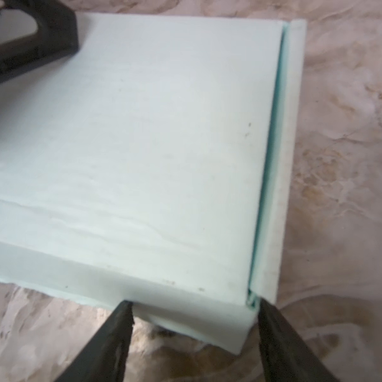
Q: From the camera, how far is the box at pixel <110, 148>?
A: approx. 3.5 inches
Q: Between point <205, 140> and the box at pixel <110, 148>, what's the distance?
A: approx. 1.5 inches
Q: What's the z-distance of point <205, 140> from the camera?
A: approx. 3.3 inches
